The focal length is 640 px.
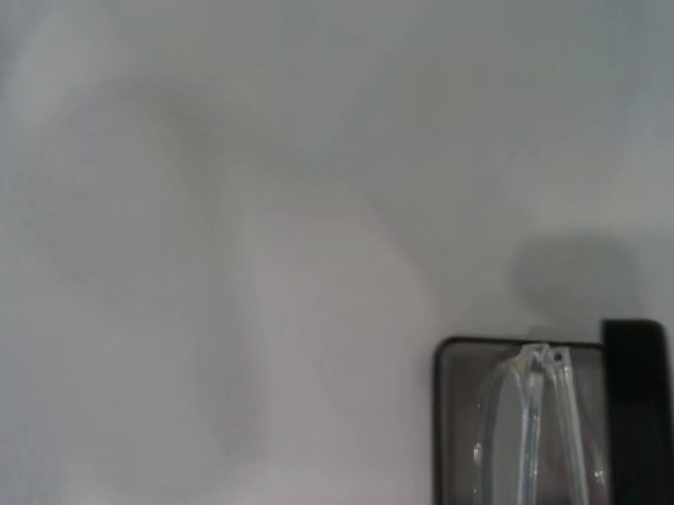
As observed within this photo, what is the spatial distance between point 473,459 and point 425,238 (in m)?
0.092

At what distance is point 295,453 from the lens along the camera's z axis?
0.254 meters

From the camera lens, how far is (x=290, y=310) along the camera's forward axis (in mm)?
268

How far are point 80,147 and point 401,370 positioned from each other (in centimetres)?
17.2

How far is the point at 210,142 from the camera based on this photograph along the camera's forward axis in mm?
288

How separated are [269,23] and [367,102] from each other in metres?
0.061

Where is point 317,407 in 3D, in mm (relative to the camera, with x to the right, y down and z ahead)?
(-11, 62, 258)

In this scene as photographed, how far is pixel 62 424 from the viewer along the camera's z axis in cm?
25.7

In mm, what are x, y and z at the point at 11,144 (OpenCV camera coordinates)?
(-149, -49, 287)

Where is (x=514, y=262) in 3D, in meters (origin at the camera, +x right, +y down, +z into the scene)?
(0.073, 0.003, 0.273)

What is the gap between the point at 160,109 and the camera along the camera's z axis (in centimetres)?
29.2

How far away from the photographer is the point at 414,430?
0.838 ft

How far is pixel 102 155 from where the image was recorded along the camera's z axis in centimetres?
28.6

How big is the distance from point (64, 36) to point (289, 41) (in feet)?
0.344

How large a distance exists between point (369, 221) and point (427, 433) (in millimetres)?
92

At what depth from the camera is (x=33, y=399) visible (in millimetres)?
259

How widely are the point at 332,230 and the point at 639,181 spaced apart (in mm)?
136

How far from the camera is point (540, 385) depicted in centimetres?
23.6
